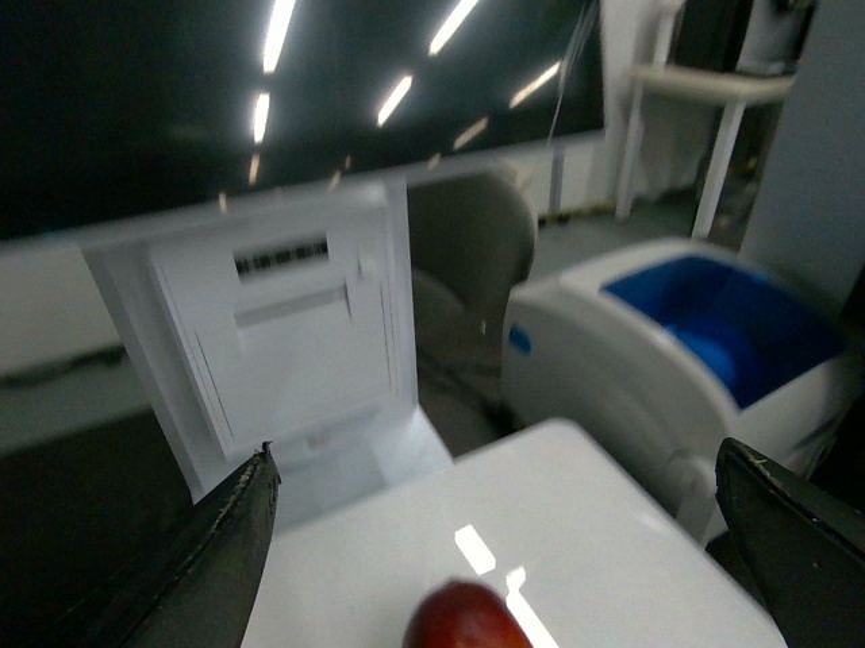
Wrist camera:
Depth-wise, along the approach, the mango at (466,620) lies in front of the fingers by 67 mm.
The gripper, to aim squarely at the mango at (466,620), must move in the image down.
